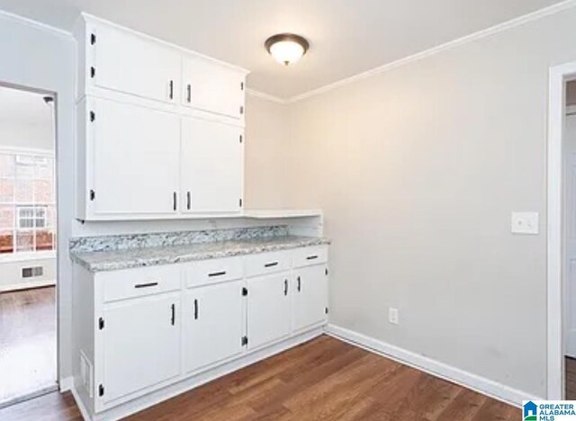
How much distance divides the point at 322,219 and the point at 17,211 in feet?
15.8

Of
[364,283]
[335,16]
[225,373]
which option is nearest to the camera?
[335,16]

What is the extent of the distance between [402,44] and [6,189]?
19.1ft

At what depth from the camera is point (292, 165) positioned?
3938mm

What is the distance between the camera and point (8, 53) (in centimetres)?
226

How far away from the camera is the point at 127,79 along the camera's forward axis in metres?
2.41

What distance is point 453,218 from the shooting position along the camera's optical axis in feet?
8.54

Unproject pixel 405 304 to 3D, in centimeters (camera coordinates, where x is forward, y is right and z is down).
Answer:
(290, 95, 76)

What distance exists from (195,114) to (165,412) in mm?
2067

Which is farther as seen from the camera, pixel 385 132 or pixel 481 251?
pixel 385 132

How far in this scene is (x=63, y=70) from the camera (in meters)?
2.47

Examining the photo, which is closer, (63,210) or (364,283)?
(63,210)

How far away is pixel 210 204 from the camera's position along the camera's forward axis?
2.89 m

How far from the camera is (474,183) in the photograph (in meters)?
2.49

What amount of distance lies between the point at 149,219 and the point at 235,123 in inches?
41.8

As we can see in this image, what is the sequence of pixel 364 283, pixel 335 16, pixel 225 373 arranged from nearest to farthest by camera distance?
pixel 335 16, pixel 225 373, pixel 364 283

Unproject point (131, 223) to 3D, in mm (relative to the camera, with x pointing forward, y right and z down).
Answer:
(2773, -1207, 101)

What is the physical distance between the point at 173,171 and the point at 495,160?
2.24m

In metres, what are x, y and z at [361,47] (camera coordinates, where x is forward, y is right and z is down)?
(2.66, 0.54, -1.21)

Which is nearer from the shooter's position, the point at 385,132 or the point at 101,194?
the point at 101,194

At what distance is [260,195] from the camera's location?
3809 millimetres

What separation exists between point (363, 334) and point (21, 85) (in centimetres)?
321

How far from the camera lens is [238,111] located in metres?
3.06
